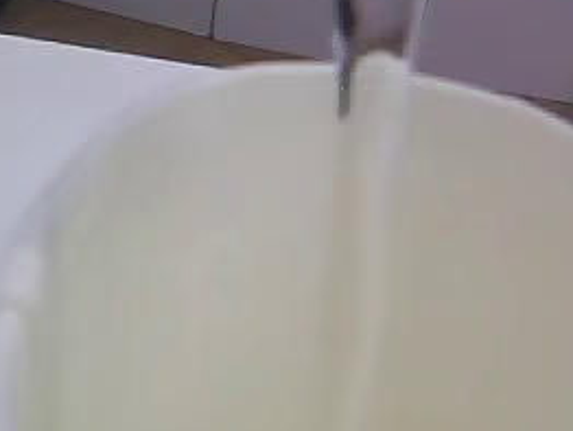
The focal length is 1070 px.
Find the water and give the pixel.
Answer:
(353, 373)

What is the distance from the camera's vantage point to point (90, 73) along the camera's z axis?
46.9 cm

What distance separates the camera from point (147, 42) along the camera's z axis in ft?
6.715

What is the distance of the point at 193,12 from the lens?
6.796 feet

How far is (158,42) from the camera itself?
2.053m

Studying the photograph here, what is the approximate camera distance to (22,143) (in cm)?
41.4

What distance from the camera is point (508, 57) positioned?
2103mm

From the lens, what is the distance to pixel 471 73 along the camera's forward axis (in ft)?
6.980
